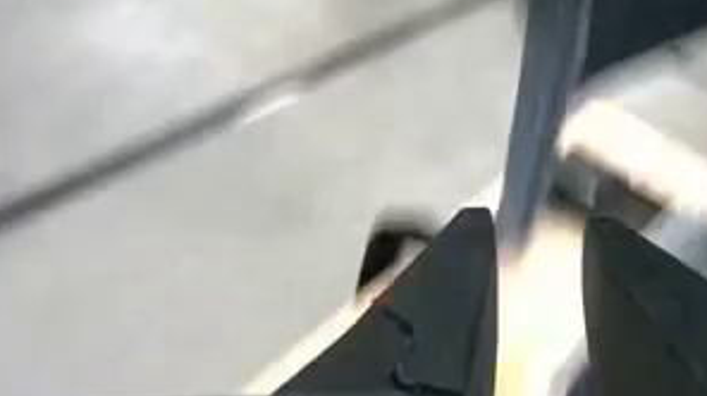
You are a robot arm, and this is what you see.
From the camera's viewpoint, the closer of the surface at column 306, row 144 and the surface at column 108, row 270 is the surface at column 108, row 270.
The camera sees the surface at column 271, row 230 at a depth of 1.72 meters.
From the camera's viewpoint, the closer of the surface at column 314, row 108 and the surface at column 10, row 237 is the surface at column 10, row 237.
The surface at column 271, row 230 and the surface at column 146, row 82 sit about 0.62 meters from each other.
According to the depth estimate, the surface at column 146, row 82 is 2.07 meters from the camera.
